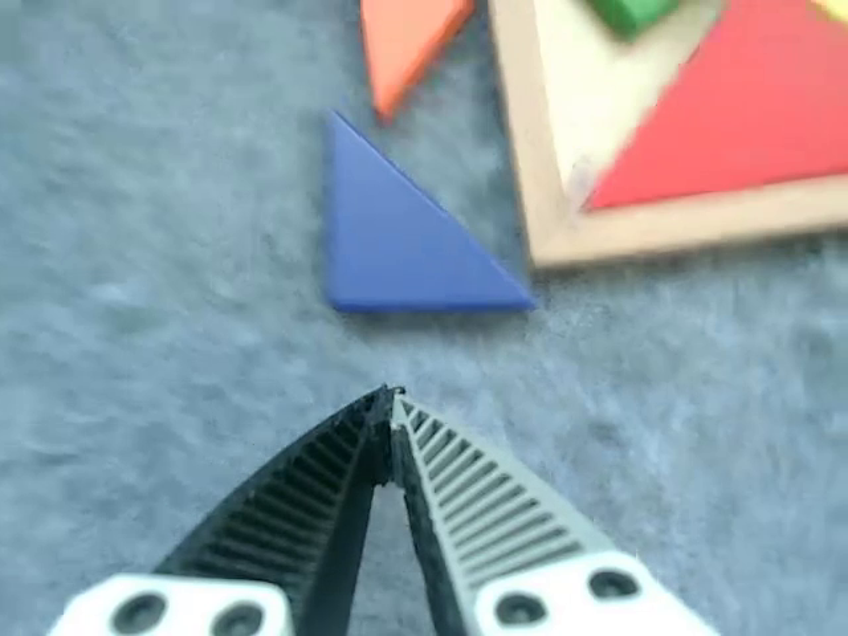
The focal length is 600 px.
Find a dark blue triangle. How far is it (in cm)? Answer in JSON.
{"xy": [402, 255], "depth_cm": 13.7}
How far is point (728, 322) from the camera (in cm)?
14.1
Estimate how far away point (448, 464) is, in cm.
10.2
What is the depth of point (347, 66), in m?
0.150
